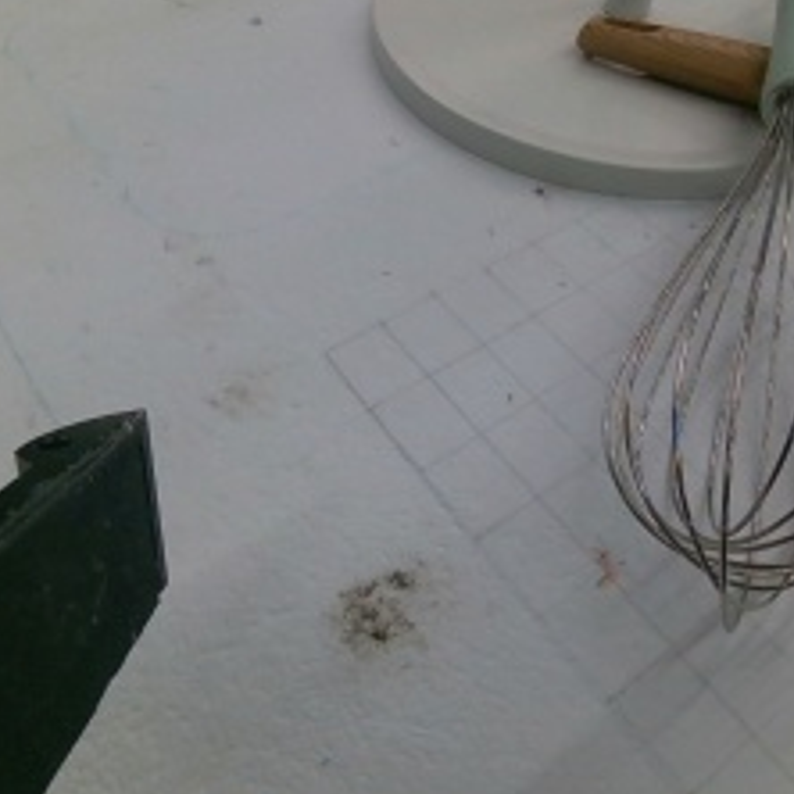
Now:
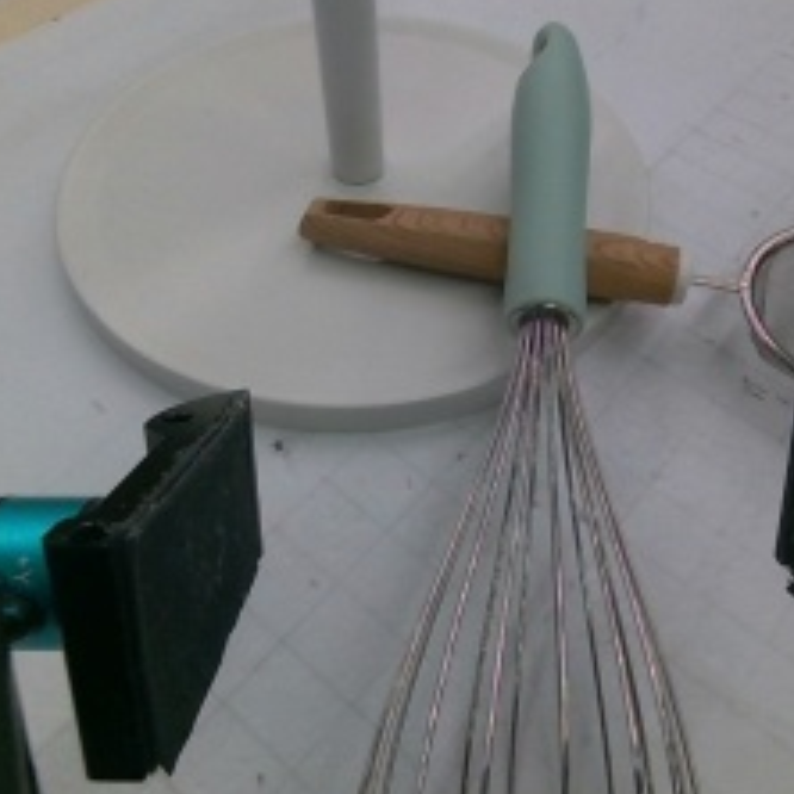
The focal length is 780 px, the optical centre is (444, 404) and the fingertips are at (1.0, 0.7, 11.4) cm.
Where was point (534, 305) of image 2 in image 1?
out of view
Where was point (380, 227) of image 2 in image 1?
[651, 38]
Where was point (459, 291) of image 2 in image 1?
[712, 106]
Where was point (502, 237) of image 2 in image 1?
[761, 56]
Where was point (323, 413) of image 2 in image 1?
[583, 166]
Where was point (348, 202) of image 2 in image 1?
[623, 20]
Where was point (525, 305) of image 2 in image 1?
[785, 83]
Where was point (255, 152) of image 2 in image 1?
out of view
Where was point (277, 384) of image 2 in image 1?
[547, 141]
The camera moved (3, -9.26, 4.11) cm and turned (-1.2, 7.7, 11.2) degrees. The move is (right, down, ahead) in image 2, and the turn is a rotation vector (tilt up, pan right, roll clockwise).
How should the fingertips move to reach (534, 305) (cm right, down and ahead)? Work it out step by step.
Match in image 1: out of view, so can't triangulate
Estimated depth ≈ 20.1 cm
Right of the camera = (x - centre x) × depth / focal length = (534 - 444) × 20.1 / 780 = 2.3 cm
Down from the camera = (y - centre y) × depth / focal length = (305 - 404) × 20.1 / 780 = -2.6 cm
Offset = (right, down, depth) - fingertips = (2.3, -2.6, 20.1) - (1.0, 0.7, 11.4) = (1.3, -3.3, 8.7) cm
Between the fingers? no
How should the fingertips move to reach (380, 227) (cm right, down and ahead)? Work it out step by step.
Match in image 1: (651, 38)
Lens distortion: small
Corrected for the turn = (651, 38) rotated by (1.2, -7.7, -11.2) degrees = (469, 3)
Parallax in y = 3 - 227 = -224 px
Pixels from centre = 3 - 404 = -401 px
Depth = (focal length × move down - pixels from centre × move ahead) / parallax = (780 × (-9.26) - (-401) × 4.11) / (-224) = (-7222.8 - (-1648.11)) / (-224) = -5574.69 / (-224) = 24.9 cm
Right of the camera = (x - centre x) × depth / focal length = (380 - 444) × 24.9 / 780 = -2.0 cm
Down from the camera = (y - centre y) × depth / focal length = (227 - 404) × 24.9 / 780 = -5.7 cm
Offset = (right, down, depth) - fingertips = (-2.0, -5.7, 24.9) - (1.0, 0.7, 11.4) = (-3.0, -6.4, 13.5) cm
Between the fingers? no
